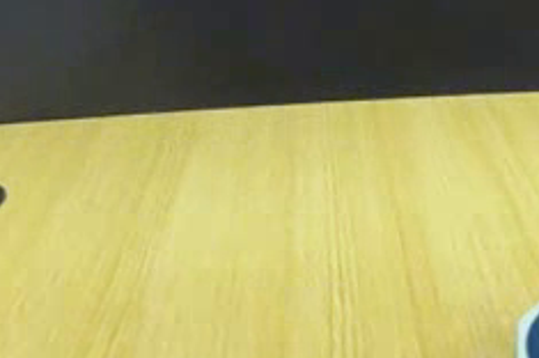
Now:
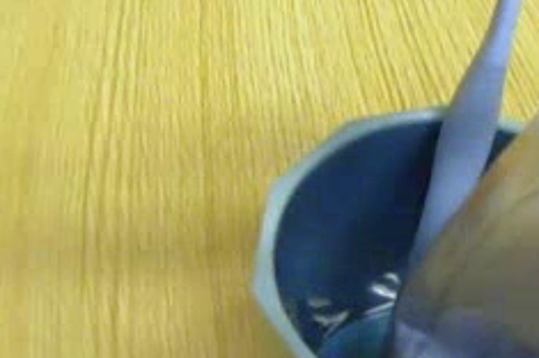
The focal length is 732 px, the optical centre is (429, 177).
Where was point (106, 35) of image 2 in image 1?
[330, 253]
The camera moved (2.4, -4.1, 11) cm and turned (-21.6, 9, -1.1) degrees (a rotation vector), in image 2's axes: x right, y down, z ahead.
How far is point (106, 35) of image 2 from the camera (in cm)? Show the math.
Match in image 1: (330, 253)
Lens distortion: too large to triangulate
Depth ≈ 33.7 cm
